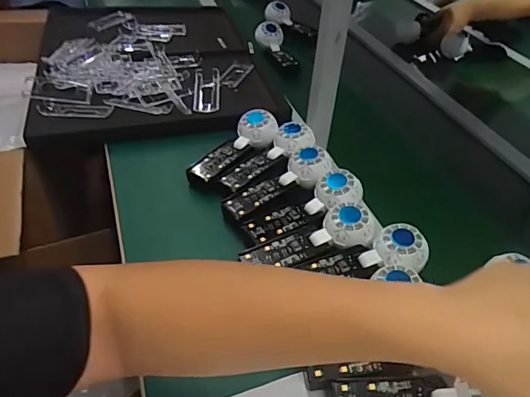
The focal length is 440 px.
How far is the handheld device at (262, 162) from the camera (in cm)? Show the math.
Endpoints: (219, 184), (310, 128)
Real size ≈ 15.4 cm
Apparent size = √((310 - 219)² + (184 - 128)²) = 107 px
Distance = focal length × real size / apparent size = 440 × 15.4 / 107 = 63.3 cm
